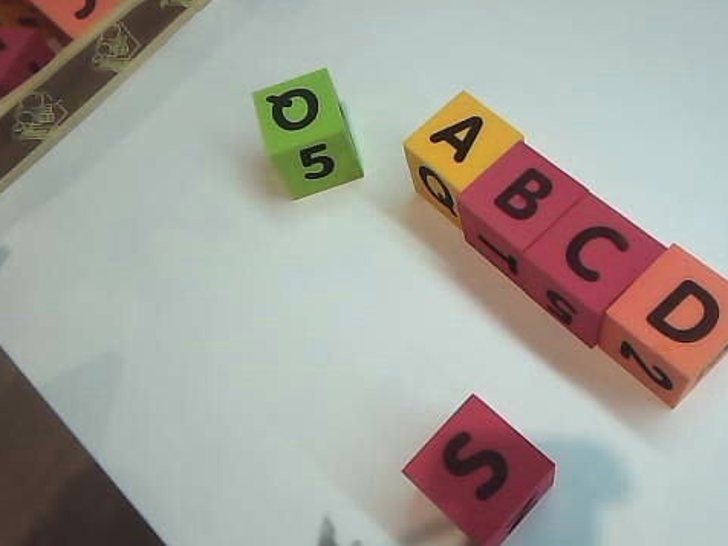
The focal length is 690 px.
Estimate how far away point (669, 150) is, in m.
0.426
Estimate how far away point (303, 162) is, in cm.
43.0
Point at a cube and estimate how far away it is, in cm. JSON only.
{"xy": [678, 318], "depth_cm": 33.1}
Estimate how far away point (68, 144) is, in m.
0.515
